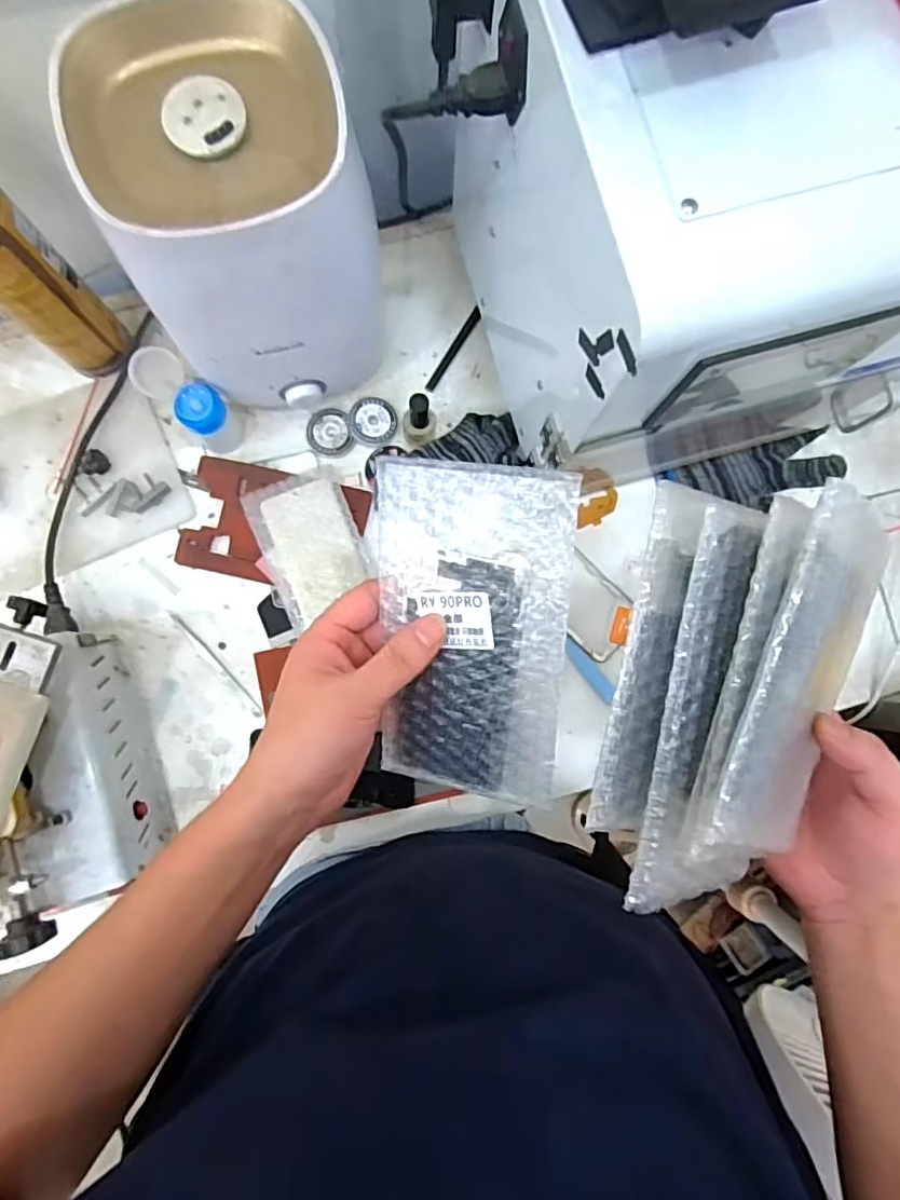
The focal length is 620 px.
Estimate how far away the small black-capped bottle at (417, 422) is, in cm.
57.9
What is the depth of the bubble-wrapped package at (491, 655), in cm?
32.1
